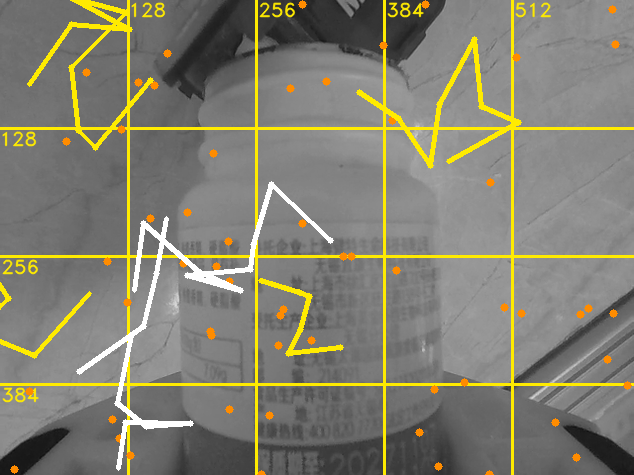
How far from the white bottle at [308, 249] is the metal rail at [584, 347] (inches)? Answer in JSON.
{"answer_in": 10}
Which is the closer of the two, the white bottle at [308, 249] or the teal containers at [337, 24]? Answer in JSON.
{"answer": "white bottle"}
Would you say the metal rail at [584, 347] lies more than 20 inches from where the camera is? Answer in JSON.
{"answer": false}
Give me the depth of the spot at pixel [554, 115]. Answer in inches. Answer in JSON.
{"answer_in": 6}
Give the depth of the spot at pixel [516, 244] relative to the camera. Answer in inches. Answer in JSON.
{"answer_in": 7}
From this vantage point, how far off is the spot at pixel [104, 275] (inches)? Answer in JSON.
{"answer_in": 4}
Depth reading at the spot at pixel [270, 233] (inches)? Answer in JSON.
{"answer_in": 2}
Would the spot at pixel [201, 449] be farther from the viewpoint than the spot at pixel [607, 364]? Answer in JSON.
{"answer": false}
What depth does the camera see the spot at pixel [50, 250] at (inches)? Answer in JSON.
{"answer_in": 4}
